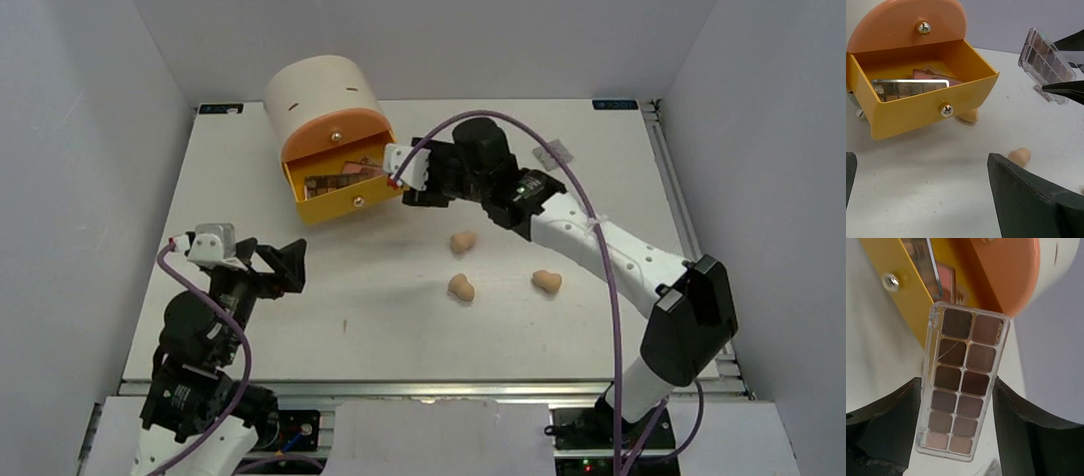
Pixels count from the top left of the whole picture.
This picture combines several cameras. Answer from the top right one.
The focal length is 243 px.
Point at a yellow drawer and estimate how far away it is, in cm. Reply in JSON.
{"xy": [915, 112], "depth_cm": 34.9}
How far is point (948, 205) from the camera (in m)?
0.425
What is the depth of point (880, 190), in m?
0.409
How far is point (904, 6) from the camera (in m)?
0.322
